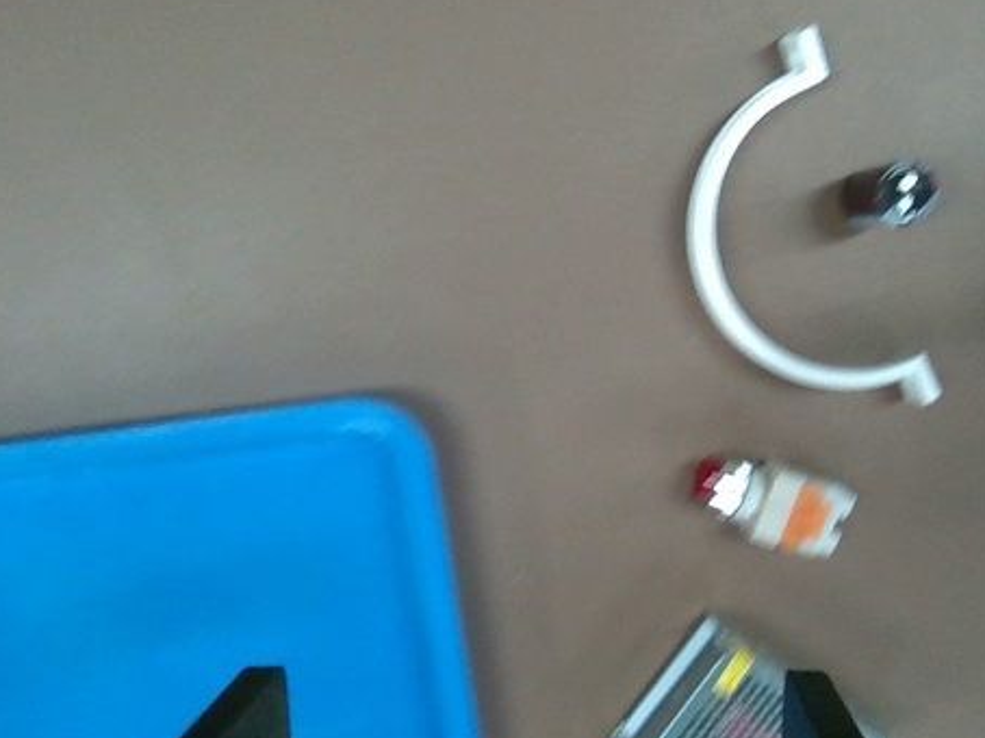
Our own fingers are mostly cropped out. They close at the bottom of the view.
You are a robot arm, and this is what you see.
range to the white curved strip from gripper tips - 348mm.
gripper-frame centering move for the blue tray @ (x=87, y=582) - Left by 255mm; down by 60mm.
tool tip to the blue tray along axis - 273mm.
